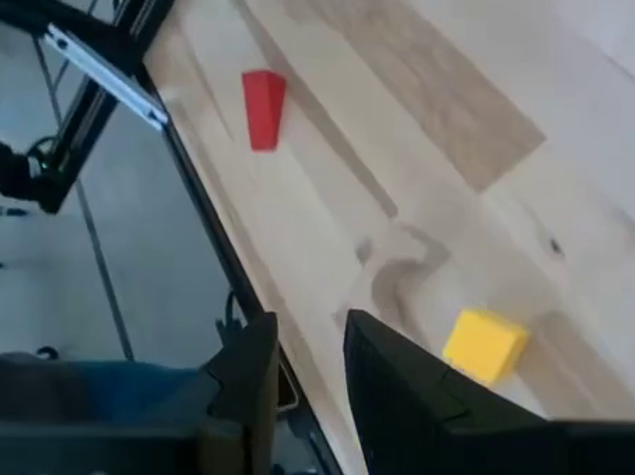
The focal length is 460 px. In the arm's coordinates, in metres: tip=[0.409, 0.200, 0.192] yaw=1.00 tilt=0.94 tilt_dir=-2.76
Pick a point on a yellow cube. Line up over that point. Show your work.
Yellow cube: at (488, 340)
Spot straight below the gripper: (558, 321)
Error right in the picture ≈ -0.024 m
Error up in the picture ≈ -0.009 m
Picture right, in the arm's axes = (cos(yaw), sin(yaw)) = (cos(1.00), sin(1.00)) = (0.540, 0.841)
Picture up, in the arm's axes = (-sin(yaw), cos(yaw)) = (-0.841, 0.540)
Move = error right * picture right + error up * picture up = -0.024 * (0.540, 0.841) + (-0.009) * (-0.841, 0.540) = (-0.005, -0.025) m
Goal = tip + move = (0.409, 0.200) + (-0.005, -0.025) = (0.404, 0.175) m
Length of the move = sqrt((-0.005)^2 + (-0.025)^2) = 0.025 m
Lined up before moving (within 0.02 m)? 0.025 >= 0.02, so no
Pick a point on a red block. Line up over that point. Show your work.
Red block: at (265, 83)
Spot straight below the gripper: (558, 321)
Error right in the picture ≈ -0.186 m
Error up in the picture ≈ 0.190 m
Picture right, in the arm's axes = (cos(yaw), sin(yaw)) = (cos(1.00), sin(1.00)) = (0.540, 0.841)
Picture up, in the arm's axes = (-sin(yaw), cos(yaw)) = (-0.841, 0.540)
Move = error right * picture right + error up * picture up = -0.186 * (0.540, 0.841) + 0.190 * (-0.841, 0.540) = (-0.260, -0.054) m
Goal = tip + move = (0.409, 0.200) + (-0.260, -0.054) = (0.149, 0.146) m
Length of the move = sqrt((-0.260)^2 + (-0.054)^2) = 0.266 m
Lined up before moving (within 0.02 m)? 0.266 >= 0.02, so no
